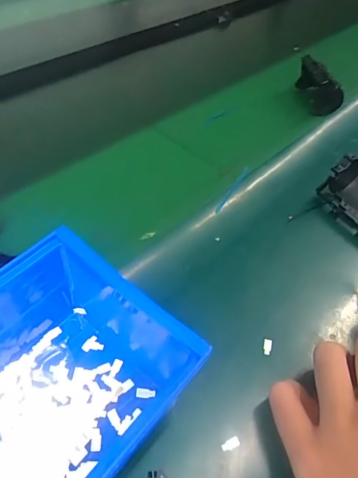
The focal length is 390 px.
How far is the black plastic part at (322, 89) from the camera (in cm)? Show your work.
Edges: (302, 57), (335, 111)
Actual span ≈ 7.9 cm
Span in the image = √((335 − 302)² + (111 − 57)²) = 63 px
Distance from the camera = focal length × actual span / span in the image = 390 × 7.9 / 63 = 48.9 cm
